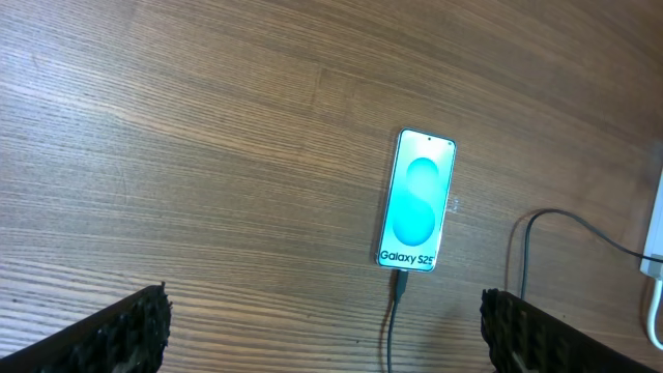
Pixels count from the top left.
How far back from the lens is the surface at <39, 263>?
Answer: About 0.264 m
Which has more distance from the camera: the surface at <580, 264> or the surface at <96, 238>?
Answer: The surface at <580, 264>
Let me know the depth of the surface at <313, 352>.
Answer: About 0.338 m
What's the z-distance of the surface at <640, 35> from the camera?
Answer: About 0.465 m
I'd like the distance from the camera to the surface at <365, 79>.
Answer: About 0.342 m
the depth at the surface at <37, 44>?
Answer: About 0.258 m
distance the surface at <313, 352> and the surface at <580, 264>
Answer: About 0.376 m
